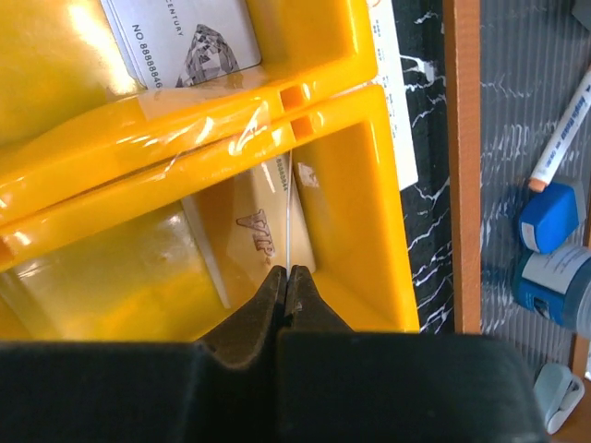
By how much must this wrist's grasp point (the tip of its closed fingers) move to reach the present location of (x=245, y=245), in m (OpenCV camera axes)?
(-0.024, -0.006, 0.067)

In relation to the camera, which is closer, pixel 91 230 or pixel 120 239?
pixel 91 230

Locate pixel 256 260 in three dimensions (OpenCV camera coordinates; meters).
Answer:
(-0.021, 0.022, 0.222)

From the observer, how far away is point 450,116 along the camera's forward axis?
0.238 metres

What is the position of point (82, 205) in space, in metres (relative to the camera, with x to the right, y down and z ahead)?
(-0.055, -0.004, 0.105)

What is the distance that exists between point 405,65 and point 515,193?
140mm

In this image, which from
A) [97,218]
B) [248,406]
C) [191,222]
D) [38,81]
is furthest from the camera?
[191,222]

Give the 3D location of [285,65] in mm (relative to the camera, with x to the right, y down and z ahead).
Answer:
(-4, -63, 164)

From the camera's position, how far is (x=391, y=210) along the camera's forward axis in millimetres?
162

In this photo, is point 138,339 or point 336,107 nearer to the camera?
point 336,107

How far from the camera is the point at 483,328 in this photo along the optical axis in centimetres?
33.0

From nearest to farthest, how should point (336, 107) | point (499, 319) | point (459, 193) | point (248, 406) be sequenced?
point (248, 406) < point (336, 107) < point (459, 193) < point (499, 319)

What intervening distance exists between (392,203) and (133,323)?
140 mm

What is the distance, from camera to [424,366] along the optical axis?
1.22 inches

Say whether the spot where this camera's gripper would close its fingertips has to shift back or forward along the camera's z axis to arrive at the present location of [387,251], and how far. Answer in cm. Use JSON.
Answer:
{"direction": "forward", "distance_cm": 2.2}

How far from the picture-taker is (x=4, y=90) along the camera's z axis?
0.151 meters

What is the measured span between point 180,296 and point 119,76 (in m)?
0.108

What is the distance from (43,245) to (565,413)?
47.6 cm

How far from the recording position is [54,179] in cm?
10.2

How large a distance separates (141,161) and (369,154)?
0.081 metres

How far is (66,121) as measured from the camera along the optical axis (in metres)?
0.160

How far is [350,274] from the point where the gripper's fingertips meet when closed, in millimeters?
68

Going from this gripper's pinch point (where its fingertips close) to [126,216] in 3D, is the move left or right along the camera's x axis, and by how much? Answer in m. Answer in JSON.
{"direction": "left", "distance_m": 0.043}

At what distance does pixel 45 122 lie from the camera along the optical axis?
0.159m

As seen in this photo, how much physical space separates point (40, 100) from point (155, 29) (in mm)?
53

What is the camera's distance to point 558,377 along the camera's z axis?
37.9 cm
